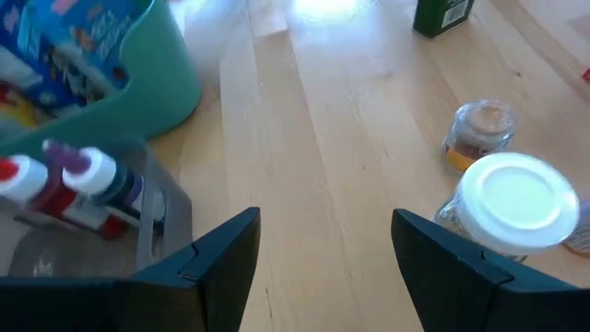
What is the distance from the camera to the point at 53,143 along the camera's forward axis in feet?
0.563

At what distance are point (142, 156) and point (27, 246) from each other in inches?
7.11

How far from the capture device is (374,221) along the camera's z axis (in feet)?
0.794

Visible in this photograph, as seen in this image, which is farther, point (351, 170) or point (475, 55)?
point (475, 55)

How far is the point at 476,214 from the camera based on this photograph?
0.422 ft

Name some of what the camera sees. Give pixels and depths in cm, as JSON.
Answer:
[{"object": "small amber jar", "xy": [479, 134], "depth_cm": 20.6}]

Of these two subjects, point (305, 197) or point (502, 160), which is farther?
point (305, 197)

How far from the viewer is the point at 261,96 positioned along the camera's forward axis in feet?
1.084

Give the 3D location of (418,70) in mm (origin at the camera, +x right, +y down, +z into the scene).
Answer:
(126, -103, 311)

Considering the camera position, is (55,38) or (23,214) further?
(23,214)

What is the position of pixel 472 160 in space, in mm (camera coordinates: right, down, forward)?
(133, -7, 226)

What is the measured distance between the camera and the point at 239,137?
1.010 ft

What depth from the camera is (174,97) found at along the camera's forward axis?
29.6 cm

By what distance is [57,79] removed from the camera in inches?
12.11

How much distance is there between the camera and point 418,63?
1.037ft

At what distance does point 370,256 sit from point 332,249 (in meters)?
0.029

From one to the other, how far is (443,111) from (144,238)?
10.70 inches

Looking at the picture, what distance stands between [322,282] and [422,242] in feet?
0.519
